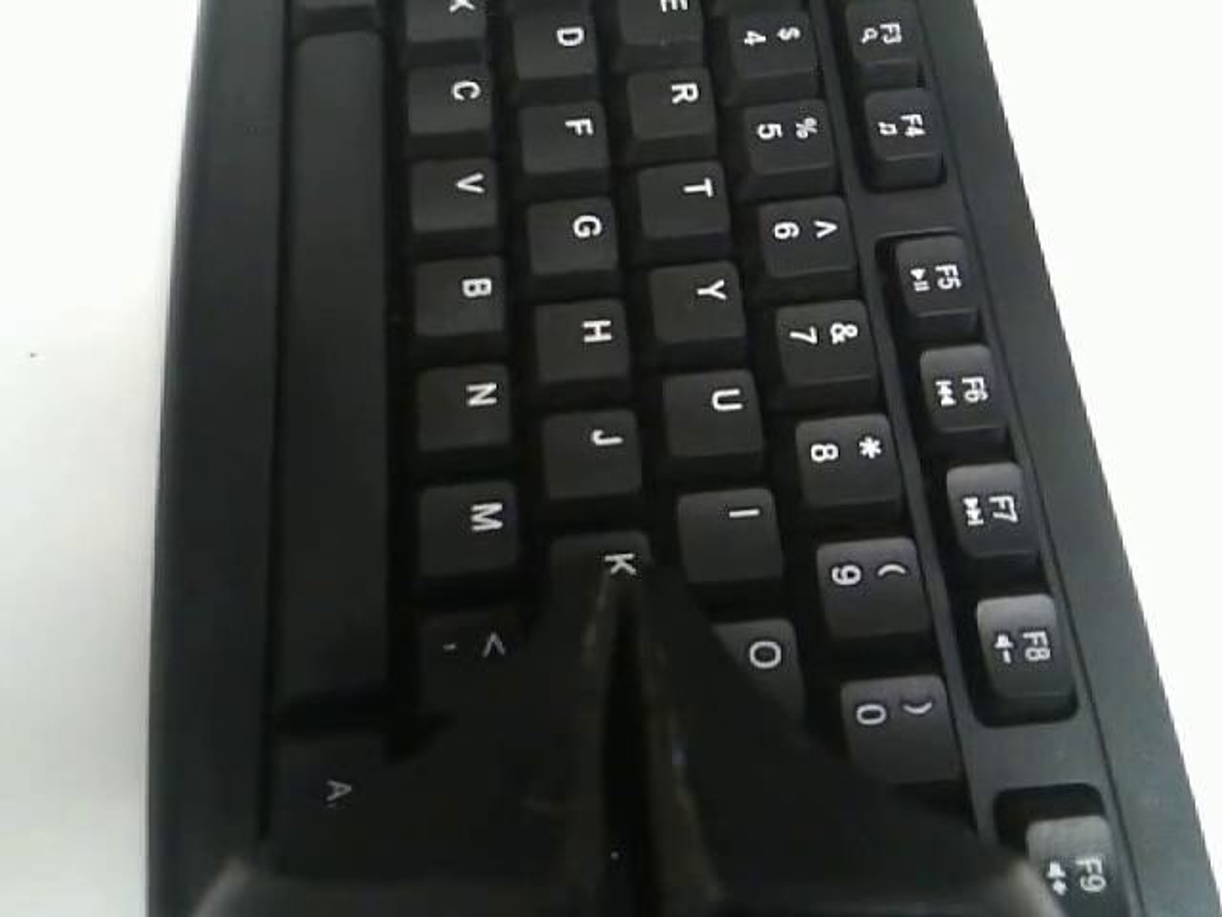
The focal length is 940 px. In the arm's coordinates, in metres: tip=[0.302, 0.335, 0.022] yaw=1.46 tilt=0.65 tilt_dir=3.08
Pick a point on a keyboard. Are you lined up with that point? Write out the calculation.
Keyboard: at (634, 285)
Going straight down, the gripper lands at: (620, 687)
Error right in the image ≈ 0.002 m
Error up in the image ≈ 0.063 m
Image right, in the arm's axes = (cos(yaw), sin(yaw)) = (cos(1.46), sin(1.46)) = (0.111, 0.994)
Image up, in the arm's axes = (-sin(yaw), cos(yaw)) = (-0.994, 0.111)
Move = error right × image right + error up × image up = 0.002 × (0.111, 0.994) + 0.063 × (-0.994, 0.111) = (-0.062, 0.009) m
Goal = tip + move = (0.302, 0.335) + (-0.062, 0.009) = (0.240, 0.344) m
Distance to move = √((-0.062)² + 0.009²) = 0.063 m
Lined up (within 0.02 m)? 0.063 ≥ 0.02, so no
